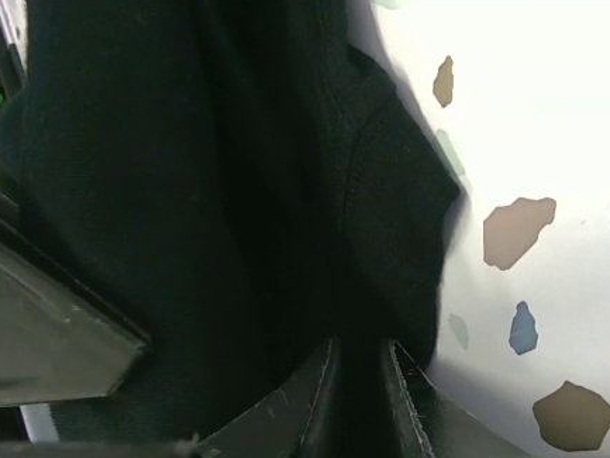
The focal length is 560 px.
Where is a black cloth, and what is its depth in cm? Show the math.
Location: (182, 179)
Edges: (21, 189), (457, 189)
Size in the image = 457 - 21 = 436 px
Real size ≈ 8.7 cm
Distance = focal length · real size / size in the image = 560 · 8.7 / 436 = 11.2 cm
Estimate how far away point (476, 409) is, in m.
0.135
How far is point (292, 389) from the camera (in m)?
0.106
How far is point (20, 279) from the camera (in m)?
0.095
